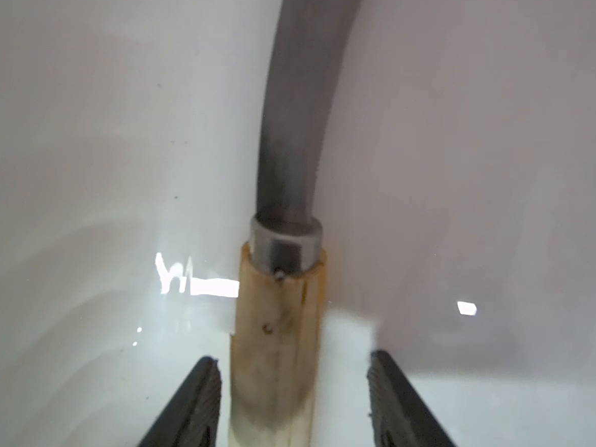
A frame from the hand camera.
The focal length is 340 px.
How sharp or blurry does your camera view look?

Somewhat soft and blurry

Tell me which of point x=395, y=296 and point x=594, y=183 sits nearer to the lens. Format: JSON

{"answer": "point x=594, y=183"}

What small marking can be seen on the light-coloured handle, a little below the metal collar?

A small dark round spot

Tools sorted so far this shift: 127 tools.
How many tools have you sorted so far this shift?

I have sorted 127 tools so far this shift.

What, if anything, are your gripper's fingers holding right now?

Nothing yet

